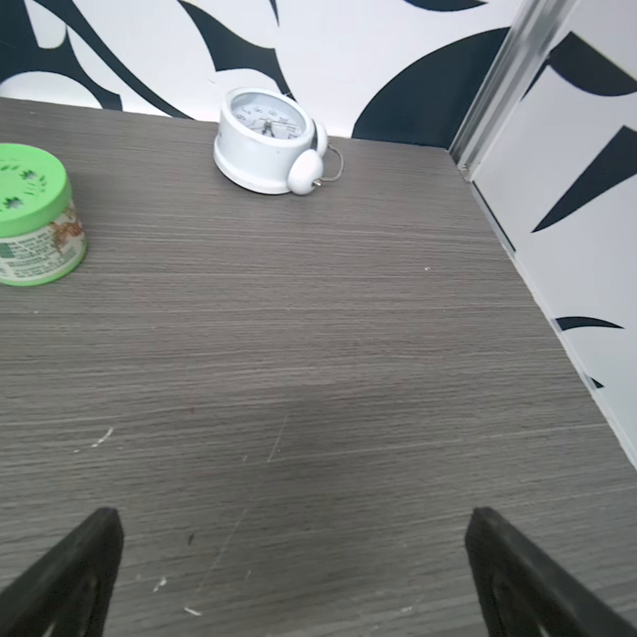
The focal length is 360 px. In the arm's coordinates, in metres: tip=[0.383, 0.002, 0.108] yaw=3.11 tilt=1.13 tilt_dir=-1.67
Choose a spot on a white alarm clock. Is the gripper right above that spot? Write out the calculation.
White alarm clock: pixel (264, 153)
Spot straight below the gripper: (278, 568)
Error right in the picture ≈ -0.031 m
Error up in the picture ≈ 0.276 m
Picture right, in the arm's axes = (cos(yaw), sin(yaw)) = (cos(3.11), sin(3.11)) = (-1.000, 0.032)
Picture up, in the arm's axes = (-sin(yaw), cos(yaw)) = (-0.032, -1.000)
Move = error right × picture right + error up × picture up = -0.031 × (-1.000, 0.032) + 0.276 × (-0.032, -1.000) = (0.022, -0.277) m
Goal = tip + move = (0.383, 0.002) + (0.022, -0.277) = (0.405, -0.275) m
Distance to move = √(0.022² + (-0.277)²) = 0.278 m
Lined up (within 0.02 m)? 0.278 ≥ 0.02, so no
